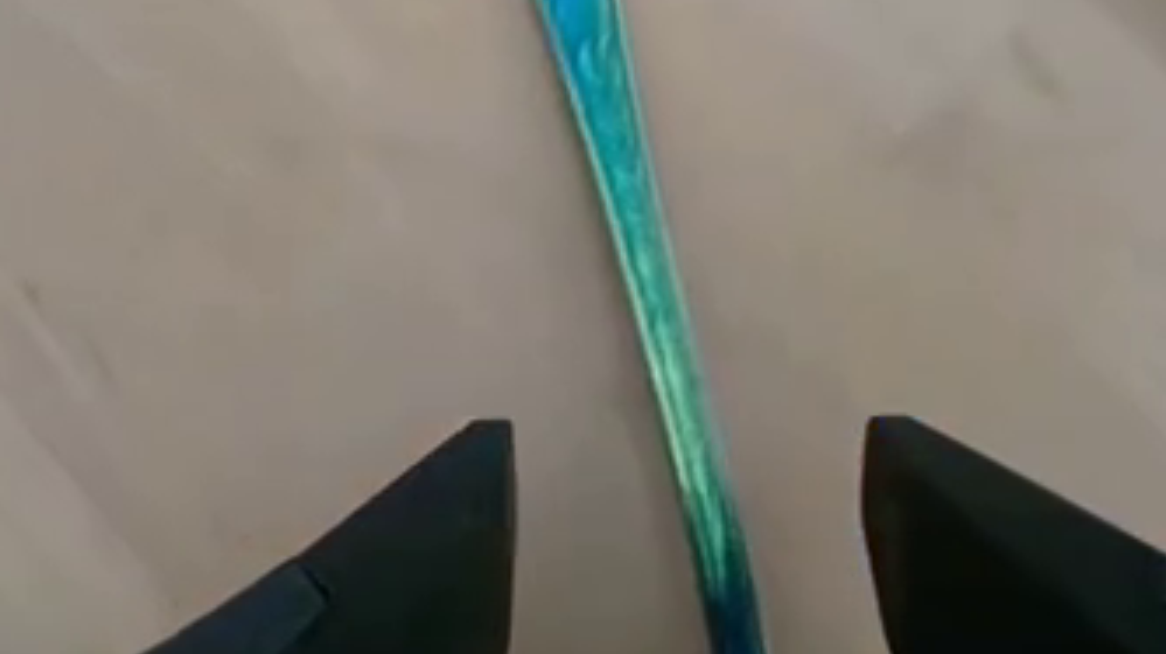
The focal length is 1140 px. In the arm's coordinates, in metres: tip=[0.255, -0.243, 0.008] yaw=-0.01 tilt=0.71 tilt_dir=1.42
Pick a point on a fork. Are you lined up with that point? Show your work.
Fork: pixel (625, 190)
Spot straight below the gripper: (675, 466)
Gap right in the picture ≈ -0.005 m
Gap up in the picture ≈ 0.029 m
Picture right, in the arm's axes = (cos(yaw), sin(yaw)) = (cos(-0.01), sin(-0.01)) = (1.000, -0.010)
Picture up, in the arm's axes = (-sin(yaw), cos(yaw)) = (0.010, 1.000)
Move = gap right × picture right + gap up × picture up = -0.005 × (1.000, -0.010) + 0.029 × (0.010, 1.000) = (-0.005, 0.029) m
Goal = tip + move = (0.255, -0.243) + (-0.005, 0.029) = (0.250, -0.214) m
Length of the move = √((-0.005)² + 0.029²) = 0.029 m
Lined up (within 0.02 m)? 0.029 ≥ 0.02, so no
